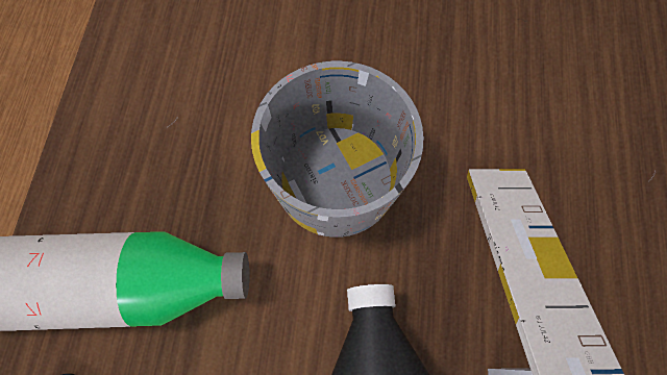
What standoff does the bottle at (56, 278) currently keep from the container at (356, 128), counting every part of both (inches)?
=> 1.5
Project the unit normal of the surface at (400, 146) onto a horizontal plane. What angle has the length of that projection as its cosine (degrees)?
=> 5
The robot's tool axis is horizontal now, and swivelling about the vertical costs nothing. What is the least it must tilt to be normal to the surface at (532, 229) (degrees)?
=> 61
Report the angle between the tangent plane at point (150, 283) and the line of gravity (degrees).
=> 61
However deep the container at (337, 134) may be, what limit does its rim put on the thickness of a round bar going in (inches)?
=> 3.8
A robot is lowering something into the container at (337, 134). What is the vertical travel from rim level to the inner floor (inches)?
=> 2.9
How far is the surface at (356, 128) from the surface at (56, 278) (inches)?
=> 9.0
